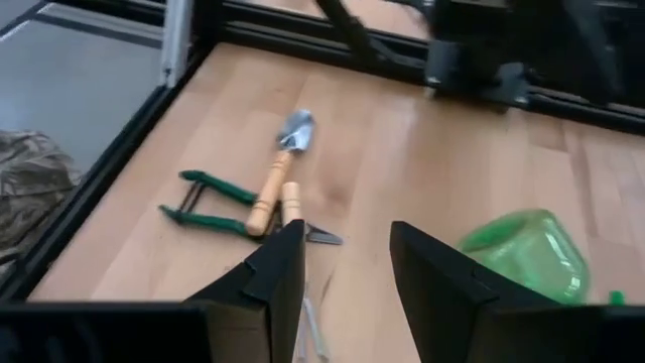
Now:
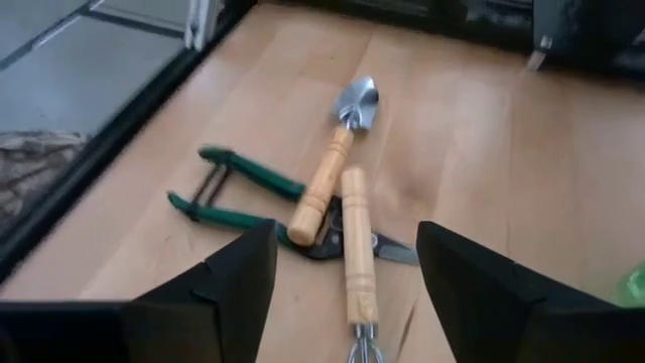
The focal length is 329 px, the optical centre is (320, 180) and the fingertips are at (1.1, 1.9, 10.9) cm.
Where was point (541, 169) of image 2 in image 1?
[426, 174]
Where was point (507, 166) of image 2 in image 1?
[403, 174]
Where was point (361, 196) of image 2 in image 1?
[296, 200]
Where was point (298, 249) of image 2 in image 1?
[252, 238]
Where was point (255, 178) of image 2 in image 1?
[222, 191]
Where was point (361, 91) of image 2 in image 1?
[298, 121]
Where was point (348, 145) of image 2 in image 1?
[287, 163]
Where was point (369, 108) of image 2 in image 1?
[304, 134]
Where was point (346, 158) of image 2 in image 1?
[286, 173]
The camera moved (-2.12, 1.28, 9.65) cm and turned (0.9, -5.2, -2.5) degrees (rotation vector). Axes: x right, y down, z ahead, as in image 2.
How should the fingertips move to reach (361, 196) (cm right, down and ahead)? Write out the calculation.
Same point in image 1: (296, 200)
Lens distortion: small
With the camera's turn undone = (296, 200) rotated by (-0.9, 5.2, 2.5) degrees = (325, 205)
Shift in x = 325 − 361 = -36 px
Pixels from centre = 325 − 320 = 5 px
Depth = (focal length × move right − pixels from centre × move ahead) ÷ shift = (329 × (-2.12) − 5 × 9.65) ÷ (-36) = (-697.48 − 48.25) ÷ (-36) = -745.73 ÷ (-36) = 20.7 cm
Right of the camera = (x − centre x) × depth ÷ focal length = (361 − 320) × 20.7 ÷ 329 = 2.6 cm
Down from the camera = (y − centre y) × depth ÷ focal length = (196 − 180) × 20.7 ÷ 329 = 1.0 cm
Offset = (right, down, depth) − fingertips = (2.6, 1.0, 20.7) − (1.1, 1.9, 10.9) = (1.5, -0.9, 9.8) cm
If I closed now, would that point be between the fingertips? no
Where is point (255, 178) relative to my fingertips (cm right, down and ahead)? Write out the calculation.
Same point in image 1: (222, 191)
Lens distortion: small
With the camera's turn undone = (222, 191) rotated by (-0.9, 5.2, 2.5) degrees = (253, 192)
Shift in y = 192 − 178 = 14 px
Pixels from centre = 192 − 180 = 12 px
Depth = (focal length × move down − pixels from centre × move ahead) ÷ shift = (329 × 1.28 − 12 × 9.65) ÷ 14 = (421.12 − 115.8) ÷ 14 = 305.32 ÷ 14 = 21.8 cm
Right of the camera = (x − centre x) × depth ÷ focal length = (255 − 320) × 21.8 ÷ 329 = -4.3 cm
Down from the camera = (y − centre y) × depth ÷ focal length = (178 − 180) × 21.8 ÷ 329 = -0.1 cm
Offset = (right, down, depth) − fingertips = (-4.3, -0.1, 21.8) − (1.1, 1.9, 10.9) = (-5.4, -2.0, 10.9) cm
If I closed now, would that point be between the fingertips? no
